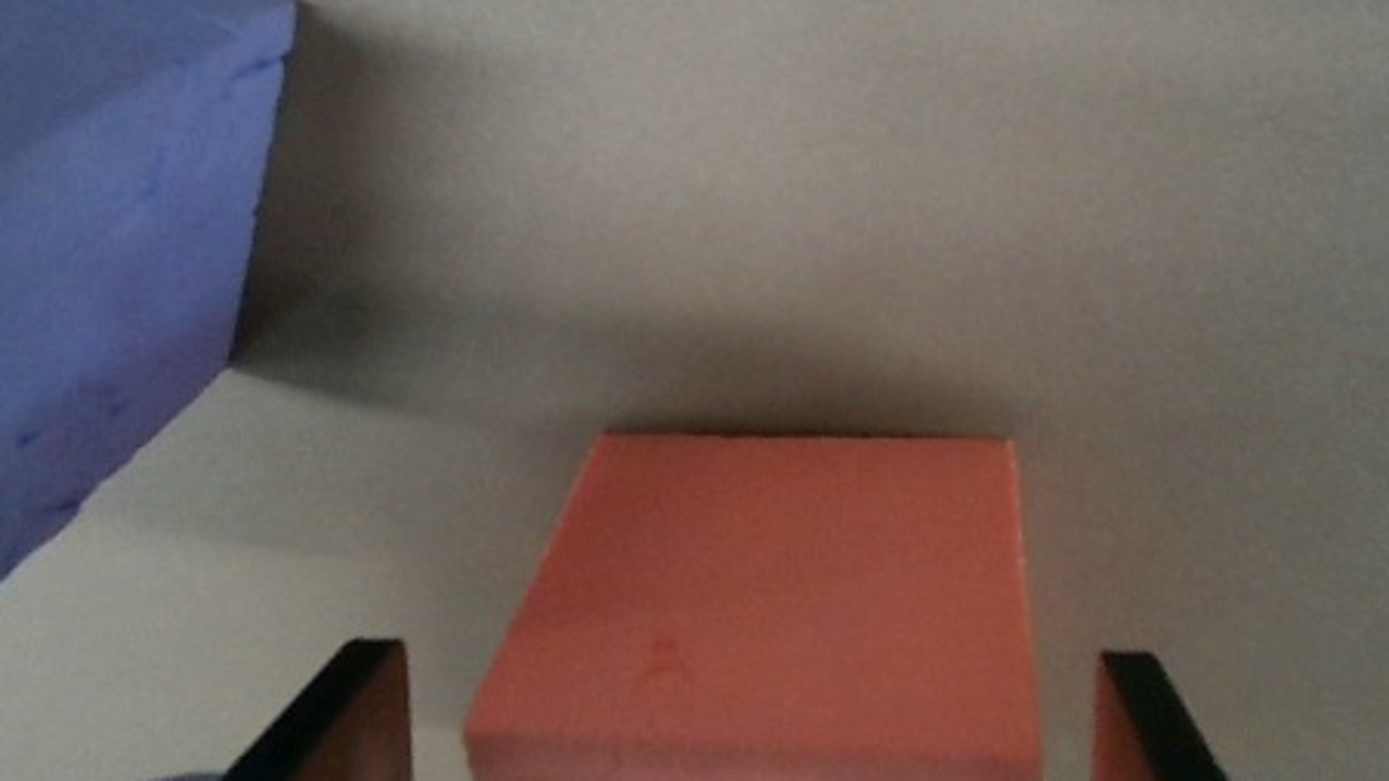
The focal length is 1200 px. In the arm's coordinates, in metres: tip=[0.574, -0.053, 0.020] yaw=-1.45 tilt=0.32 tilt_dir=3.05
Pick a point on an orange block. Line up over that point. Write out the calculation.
Orange block: pixel (754, 652)
Spot straight below the gripper: (752, 715)
Offset right in the picture ≈ 0.003 m
Offset up in the picture ≈ 0.027 m
Picture right, in the arm's axes = (cos(yaw), sin(yaw)) = (cos(-1.45), sin(-1.45)) = (0.121, -0.993)
Picture up, in the arm's axes = (-sin(yaw), cos(yaw)) = (0.993, 0.121)
Move = offset right * picture right + offset up * picture up = 0.003 * (0.121, -0.993) + 0.027 * (0.993, 0.121) = (0.027, 0.000) m
Target = tip + move = (0.574, -0.053) + (0.027, 0.000) = (0.601, -0.053) m
Distance to move = sqrt(0.027^2 + 0.000^2) = 0.027 m
Lined up already (within 0.02 m)? 0.027 >= 0.02, so no
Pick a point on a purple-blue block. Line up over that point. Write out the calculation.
Purple-blue block: pixel (20, 313)
Spot straight below the gripper: (752, 715)
Offset right in the picture ≈ -0.065 m
Offset up in the picture ≈ 0.073 m
Picture right, in the arm's axes = (cos(yaw), sin(yaw)) = (cos(-1.45), sin(-1.45)) = (0.121, -0.993)
Picture up, in the arm's axes = (-sin(yaw), cos(yaw)) = (0.993, 0.121)
Move = offset right * picture right + offset up * picture up = -0.065 * (0.121, -0.993) + 0.073 * (0.993, 0.121) = (0.065, 0.073) m
Target = tip + move = (0.574, -0.053) + (0.065, 0.073) = (0.639, 0.020) m
Distance to move = sqrt(0.065^2 + 0.073^2) = 0.098 m
Lined up already (within 0.02 m)? 0.098 >= 0.02, so no
